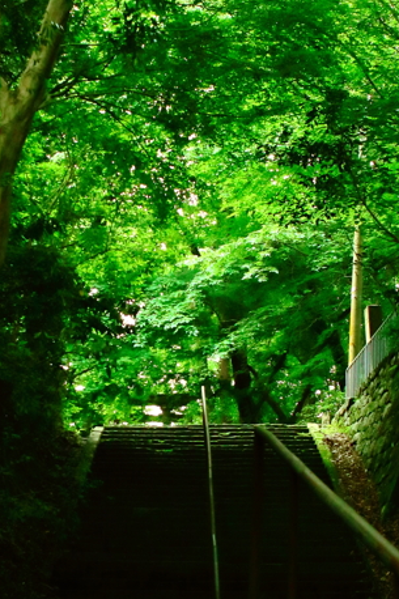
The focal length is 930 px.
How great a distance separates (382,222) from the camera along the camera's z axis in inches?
437

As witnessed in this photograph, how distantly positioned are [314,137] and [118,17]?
2.48 meters

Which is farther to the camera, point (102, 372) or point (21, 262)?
point (102, 372)

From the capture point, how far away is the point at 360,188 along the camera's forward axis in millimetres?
9467

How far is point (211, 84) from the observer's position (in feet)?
32.6

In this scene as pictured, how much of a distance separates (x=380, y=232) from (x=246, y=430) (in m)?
4.04

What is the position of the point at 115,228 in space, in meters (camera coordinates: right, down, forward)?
(-1.33, -1.12, 14.80)

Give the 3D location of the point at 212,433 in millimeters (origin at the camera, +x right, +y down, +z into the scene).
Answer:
(170, 1775, 12228)

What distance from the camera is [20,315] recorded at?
1011 centimetres

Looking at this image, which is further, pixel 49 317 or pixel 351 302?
pixel 351 302

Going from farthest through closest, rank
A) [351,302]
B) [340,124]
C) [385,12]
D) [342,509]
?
1. [351,302]
2. [385,12]
3. [340,124]
4. [342,509]

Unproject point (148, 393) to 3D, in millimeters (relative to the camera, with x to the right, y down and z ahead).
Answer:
(-1110, 2032, 20041)

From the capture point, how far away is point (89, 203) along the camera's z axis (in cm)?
1255

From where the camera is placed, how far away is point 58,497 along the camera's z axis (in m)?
8.78

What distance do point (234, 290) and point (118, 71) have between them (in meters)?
8.33

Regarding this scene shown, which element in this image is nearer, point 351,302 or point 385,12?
point 385,12

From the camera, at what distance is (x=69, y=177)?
11.9m

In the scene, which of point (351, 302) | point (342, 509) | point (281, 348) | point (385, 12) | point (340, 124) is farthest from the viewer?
point (281, 348)

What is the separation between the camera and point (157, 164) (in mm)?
10835

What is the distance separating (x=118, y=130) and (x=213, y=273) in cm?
665

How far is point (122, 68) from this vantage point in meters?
9.69

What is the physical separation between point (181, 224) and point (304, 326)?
11.2 ft

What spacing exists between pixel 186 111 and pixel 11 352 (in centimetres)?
306
